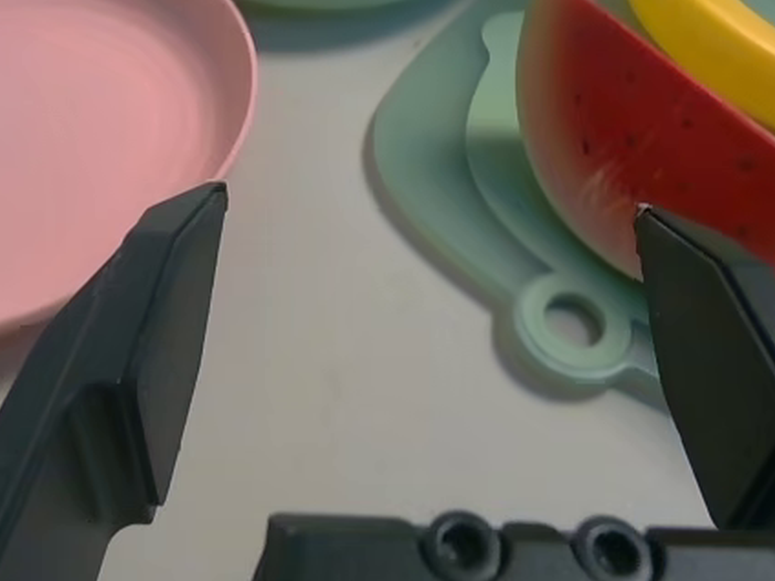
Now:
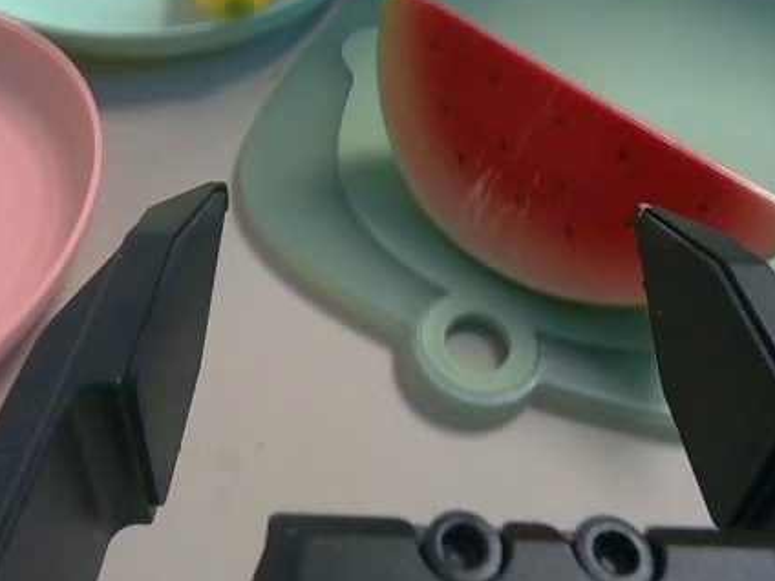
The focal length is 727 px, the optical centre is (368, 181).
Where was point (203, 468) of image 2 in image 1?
[309, 384]
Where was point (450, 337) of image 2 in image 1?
[549, 311]
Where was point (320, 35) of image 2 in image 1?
[462, 12]
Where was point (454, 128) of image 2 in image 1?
[584, 117]
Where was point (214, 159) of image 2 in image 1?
[353, 114]
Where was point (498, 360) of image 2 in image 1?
[591, 340]
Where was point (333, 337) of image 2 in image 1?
[439, 292]
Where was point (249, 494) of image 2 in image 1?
[347, 414]
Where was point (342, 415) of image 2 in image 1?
[438, 362]
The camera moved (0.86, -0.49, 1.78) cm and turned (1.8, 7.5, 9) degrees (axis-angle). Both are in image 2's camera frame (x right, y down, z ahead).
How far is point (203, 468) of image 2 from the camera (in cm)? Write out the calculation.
In image 1: (309, 384)
Lens distortion: small
Without the rotation = (309, 384) rotated by (-1.8, -7.5, -9) degrees = (246, 427)
Shift in x = 246 − 203 = 43 px
Pixels from centre = 246 − 368 = -122 px
Depth = (focal length × move right − pixels from centre × move ahead) ÷ shift = (727 × 0.86 − (-122) × 1.78) ÷ 43 = (625.22 − (-217.16)) ÷ 43 = 842.38 ÷ 43 = 19.6 cm
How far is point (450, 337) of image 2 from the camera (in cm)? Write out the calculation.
In image 1: (549, 311)
Lens distortion: small
Without the rotation = (549, 311) rotated by (-1.8, -7.5, -9) degrees = (471, 309)
Shift in y = 309 − 337 = -28 px
Pixels from centre = 309 − 181 = 128 px
Depth = (focal length × move down − pixels from centre × move ahead) ÷ shift = (727 × (-0.49) − 128 × 1.78) ÷ (-28) = (-356.23 − 227.84) ÷ (-28) = -584.07 ÷ (-28) = 20.9 cm
